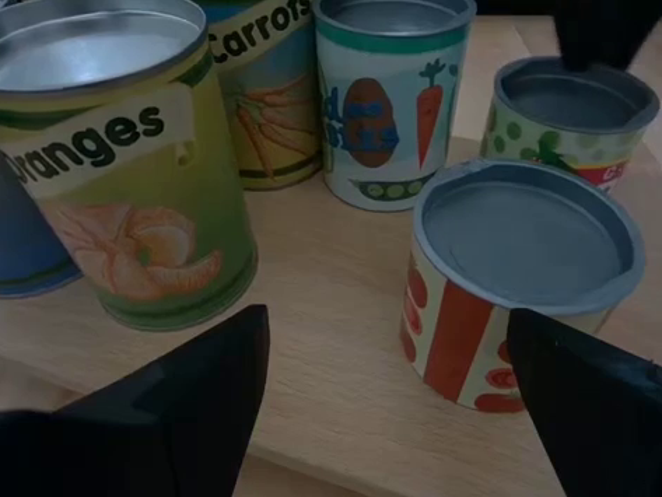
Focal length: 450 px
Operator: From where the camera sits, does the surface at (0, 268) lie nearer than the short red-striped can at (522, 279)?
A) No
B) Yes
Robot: A)
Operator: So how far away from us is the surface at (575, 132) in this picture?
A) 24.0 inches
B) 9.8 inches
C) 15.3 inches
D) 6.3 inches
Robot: D)
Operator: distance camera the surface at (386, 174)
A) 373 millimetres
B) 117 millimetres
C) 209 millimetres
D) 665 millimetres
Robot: C)
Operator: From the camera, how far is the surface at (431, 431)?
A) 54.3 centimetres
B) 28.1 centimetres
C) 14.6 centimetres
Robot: C)
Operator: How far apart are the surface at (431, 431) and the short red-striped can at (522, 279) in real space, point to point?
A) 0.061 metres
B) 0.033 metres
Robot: A)
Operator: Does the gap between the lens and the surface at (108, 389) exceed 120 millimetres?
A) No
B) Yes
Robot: A)
